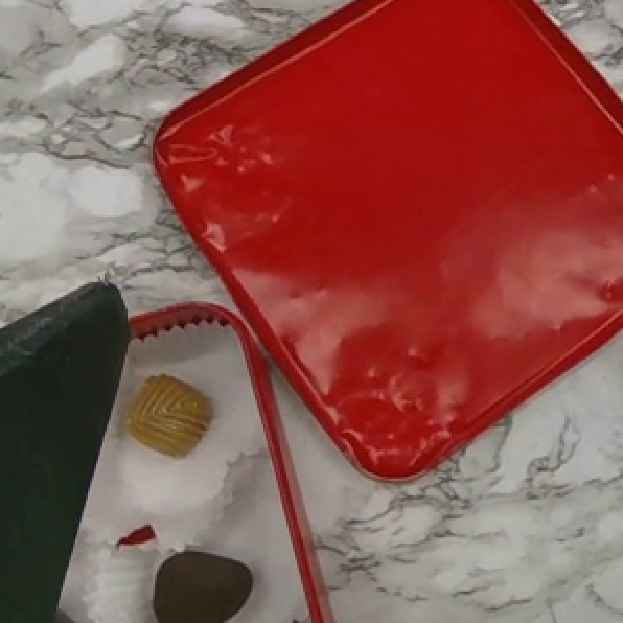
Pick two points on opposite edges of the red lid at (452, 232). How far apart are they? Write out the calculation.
Physical size ≈ 18.8 cm
Edge pixels: (306, 29), (555, 375)
Size in pixels = √((555 - 306)² + (375 - 29)²) = 426 px
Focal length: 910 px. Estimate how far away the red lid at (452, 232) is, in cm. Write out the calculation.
Distance = focal length × physical size / size in pixels = 910 × 18.8 / 426 = 40.2 cm
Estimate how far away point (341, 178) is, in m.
0.391
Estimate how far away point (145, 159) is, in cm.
39.1
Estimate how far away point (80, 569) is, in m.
0.318
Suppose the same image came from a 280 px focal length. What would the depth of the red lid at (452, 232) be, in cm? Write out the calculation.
Distance = focal length × physical size / size in pixels = 280 × 18.8 / 426 = 12.4 cm
